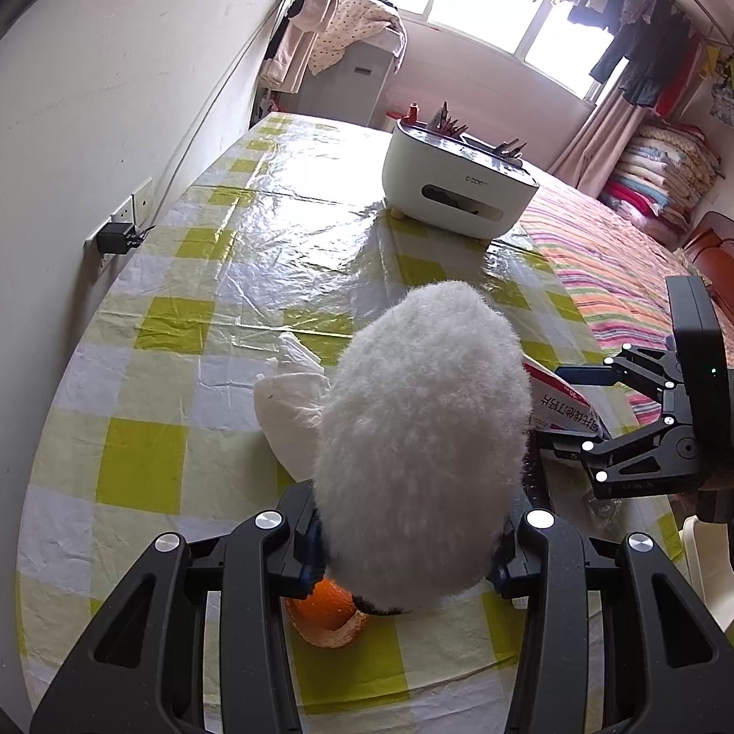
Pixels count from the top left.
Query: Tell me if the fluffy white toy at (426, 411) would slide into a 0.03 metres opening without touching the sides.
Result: No
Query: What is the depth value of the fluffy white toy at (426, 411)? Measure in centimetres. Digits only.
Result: 7.5
